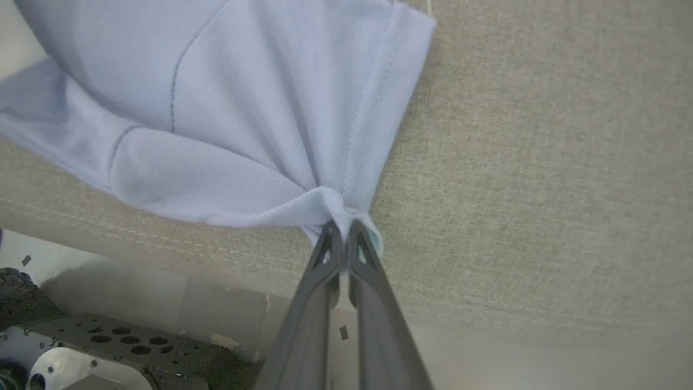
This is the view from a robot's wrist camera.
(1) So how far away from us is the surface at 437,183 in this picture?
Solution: 122 mm.
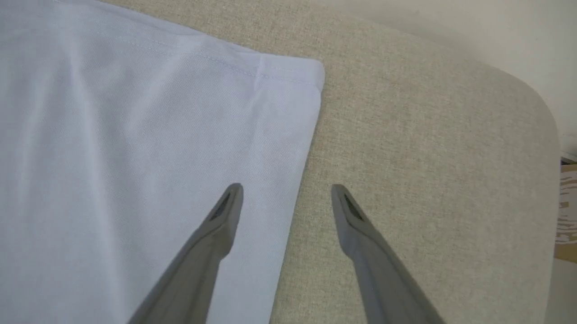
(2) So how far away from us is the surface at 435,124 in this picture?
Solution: 199 mm.
